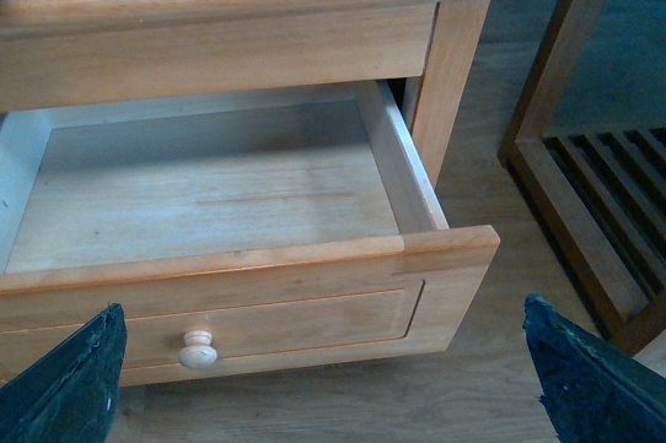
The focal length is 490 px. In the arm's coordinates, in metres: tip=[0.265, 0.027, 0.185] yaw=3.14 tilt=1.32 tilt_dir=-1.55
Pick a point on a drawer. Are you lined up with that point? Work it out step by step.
Drawer: at (270, 220)
Going straight down, the gripper lands: below the image
Error right in the image ≈ -0.029 m
Error up in the image ≈ 0.253 m
Image right, in the arm's axes = (cos(yaw), sin(yaw)) = (cos(3.14), sin(3.14)) = (-1.000, 0.002)
Image up, in the arm's axes = (-sin(yaw), cos(yaw)) = (-0.002, -1.000)
Move = error right · image right + error up · image up = -0.029 · (-1.000, 0.002) + 0.253 · (-0.002, -1.000) = (0.028, -0.253) m
New position = tip + move = (0.265, 0.027) + (0.028, -0.253) = (0.293, -0.226) m
Length of the move = √(0.028² + (-0.253)²) = 0.255 m
Lined up (within 0.02 m)? 0.255 ≥ 0.02, so no
